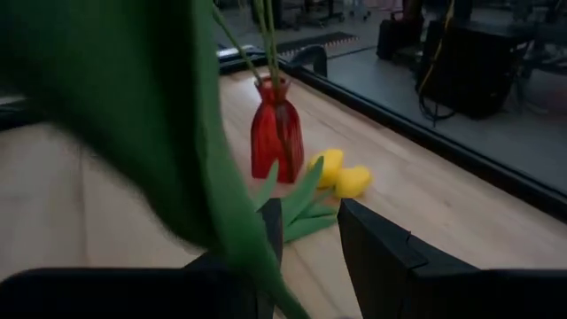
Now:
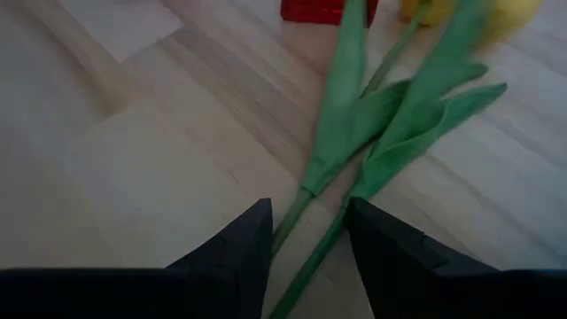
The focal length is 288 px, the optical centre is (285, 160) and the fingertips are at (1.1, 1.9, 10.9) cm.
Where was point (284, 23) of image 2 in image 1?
[253, 178]
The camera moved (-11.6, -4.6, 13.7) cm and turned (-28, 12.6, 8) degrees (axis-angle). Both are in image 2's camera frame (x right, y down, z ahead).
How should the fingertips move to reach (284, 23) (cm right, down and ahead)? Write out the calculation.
In image 1: (253, 178)
Lens distortion: small
With the camera's turn undone = (253, 178) rotated by (28, -12.6, -8) degrees = (171, 36)
Parallax in x = 171 - 284 = -113 px
Pixels from centre = 171 - 285 = -114 px
Depth = (focal length * move right - pixels from centre * move ahead) / parallax = (288 * (-11.6) - (-114) * 13.7) / (-113) = (-3340.8 - (-1561.8)) / (-113) = -1779 / (-113) = 15.7 cm
Right of the camera = (x - centre x) * depth / focal length = (284 - 285) * 15.7 / 288 = -0.1 cm
Down from the camera = (y - centre y) * depth / focal length = (23 - 160) * 15.7 / 288 = -7.5 cm
From the fingertips = (right, down, depth) - fingertips = (-0.1, -7.5, 15.7) - (1.1, 1.9, 10.9) = (-1.2, -9.4, 4.8) cm
Between the fingers? no
